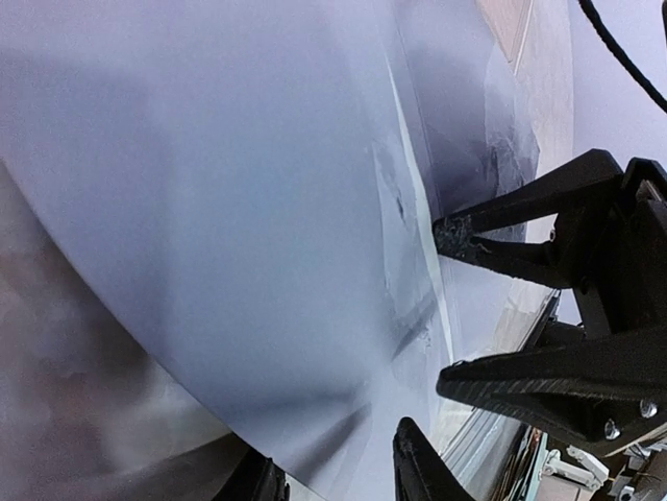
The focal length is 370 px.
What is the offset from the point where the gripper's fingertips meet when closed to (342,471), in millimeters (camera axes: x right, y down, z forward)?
(2, 33, 29)

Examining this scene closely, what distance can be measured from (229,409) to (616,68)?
2.382 feet

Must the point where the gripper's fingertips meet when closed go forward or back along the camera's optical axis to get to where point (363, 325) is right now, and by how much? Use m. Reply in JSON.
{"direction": "forward", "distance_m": 0.020}

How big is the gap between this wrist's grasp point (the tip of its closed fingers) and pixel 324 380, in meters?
0.017

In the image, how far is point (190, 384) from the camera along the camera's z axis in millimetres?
69

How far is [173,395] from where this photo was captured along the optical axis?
0.227ft

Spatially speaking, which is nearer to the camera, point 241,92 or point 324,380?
point 241,92

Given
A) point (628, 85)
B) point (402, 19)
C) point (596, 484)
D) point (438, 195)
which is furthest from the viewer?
point (596, 484)

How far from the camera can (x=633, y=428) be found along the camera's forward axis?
8.2cm

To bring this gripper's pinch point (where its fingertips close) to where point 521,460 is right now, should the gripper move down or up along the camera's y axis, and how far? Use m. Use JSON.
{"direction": "down", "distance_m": 0.358}

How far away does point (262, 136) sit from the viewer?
0.074 m

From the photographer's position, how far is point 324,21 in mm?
79

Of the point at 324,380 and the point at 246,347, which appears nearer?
the point at 246,347

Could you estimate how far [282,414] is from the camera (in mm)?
92

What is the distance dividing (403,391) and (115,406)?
0.116 m

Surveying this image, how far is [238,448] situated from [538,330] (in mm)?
449

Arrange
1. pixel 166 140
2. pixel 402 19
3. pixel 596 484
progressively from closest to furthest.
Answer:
pixel 166 140 → pixel 402 19 → pixel 596 484

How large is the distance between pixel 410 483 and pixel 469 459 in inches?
11.13

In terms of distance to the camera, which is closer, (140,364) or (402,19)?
(140,364)

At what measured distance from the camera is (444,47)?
0.407 feet

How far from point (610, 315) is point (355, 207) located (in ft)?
0.368

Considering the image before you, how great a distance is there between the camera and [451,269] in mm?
158

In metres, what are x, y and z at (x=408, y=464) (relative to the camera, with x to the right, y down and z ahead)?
(0.017, 0.050, 0.075)

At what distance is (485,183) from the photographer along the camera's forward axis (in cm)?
15.9

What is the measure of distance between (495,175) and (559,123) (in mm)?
287

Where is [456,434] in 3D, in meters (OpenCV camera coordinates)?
(0.091, 0.137, 0.242)

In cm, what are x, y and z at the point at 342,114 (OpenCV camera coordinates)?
(0.2, -3.5, 9.0)
